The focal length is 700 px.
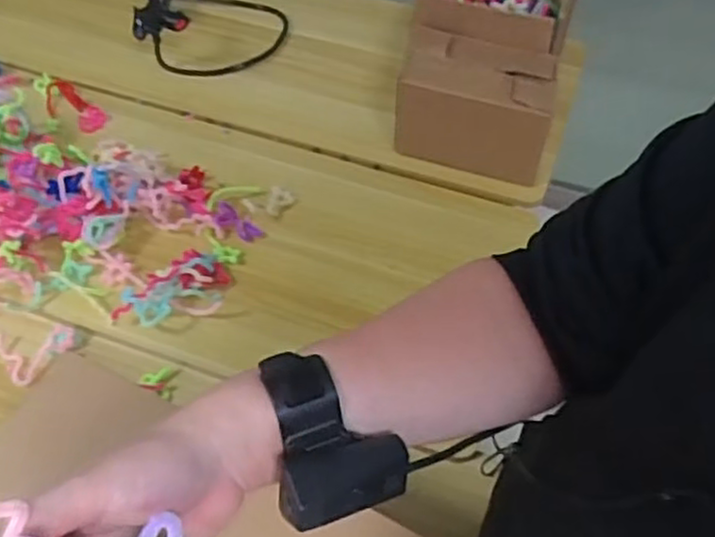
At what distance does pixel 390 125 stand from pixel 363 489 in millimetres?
886

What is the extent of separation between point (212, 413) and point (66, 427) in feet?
1.052

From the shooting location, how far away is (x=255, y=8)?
1427 mm

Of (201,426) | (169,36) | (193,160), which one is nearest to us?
(201,426)

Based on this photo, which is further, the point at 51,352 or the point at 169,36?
the point at 169,36

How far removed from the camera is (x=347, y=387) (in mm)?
408

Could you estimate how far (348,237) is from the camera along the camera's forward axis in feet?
3.467

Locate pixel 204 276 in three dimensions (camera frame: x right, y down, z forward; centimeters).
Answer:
(-21.3, 1.1, 97.1)

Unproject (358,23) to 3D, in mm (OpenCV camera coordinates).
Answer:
(3, -497, 1410)

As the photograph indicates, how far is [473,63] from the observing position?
3.242ft

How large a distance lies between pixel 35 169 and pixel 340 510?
90.5 cm

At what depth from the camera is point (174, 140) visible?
3.922 feet

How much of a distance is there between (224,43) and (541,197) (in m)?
0.693

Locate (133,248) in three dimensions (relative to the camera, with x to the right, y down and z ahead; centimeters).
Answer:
(-33.9, -3.0, 105.8)

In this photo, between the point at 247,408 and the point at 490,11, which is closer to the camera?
the point at 247,408

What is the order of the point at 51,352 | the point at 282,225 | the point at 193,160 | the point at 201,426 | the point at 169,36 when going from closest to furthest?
the point at 201,426, the point at 51,352, the point at 282,225, the point at 193,160, the point at 169,36

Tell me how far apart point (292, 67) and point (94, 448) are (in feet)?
2.846

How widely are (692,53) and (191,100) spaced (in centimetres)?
135.9

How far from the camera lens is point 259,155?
1.175 metres

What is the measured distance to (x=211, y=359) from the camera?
0.936 metres

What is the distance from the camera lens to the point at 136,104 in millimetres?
1280

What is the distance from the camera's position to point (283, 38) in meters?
1.365

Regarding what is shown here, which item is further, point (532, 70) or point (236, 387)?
point (532, 70)
